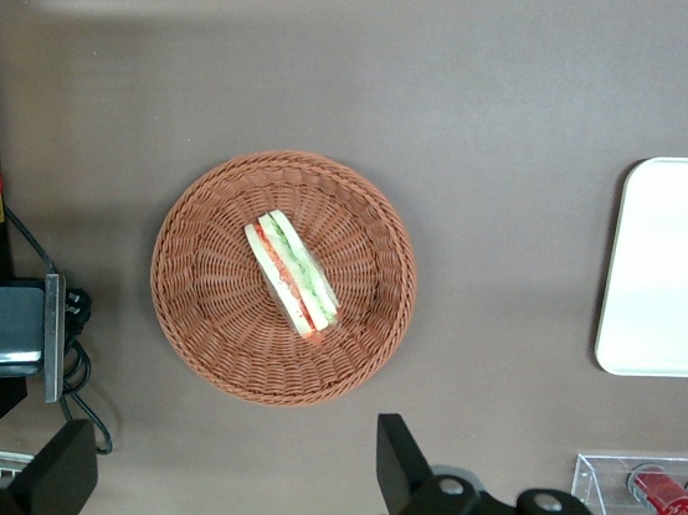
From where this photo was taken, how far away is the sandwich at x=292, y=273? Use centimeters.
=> About 48.9 centimeters
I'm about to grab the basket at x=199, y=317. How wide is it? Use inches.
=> About 11.5 inches
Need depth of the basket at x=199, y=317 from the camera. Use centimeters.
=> About 57.8 centimeters
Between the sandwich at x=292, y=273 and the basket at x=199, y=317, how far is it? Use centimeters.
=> About 15.5 centimeters
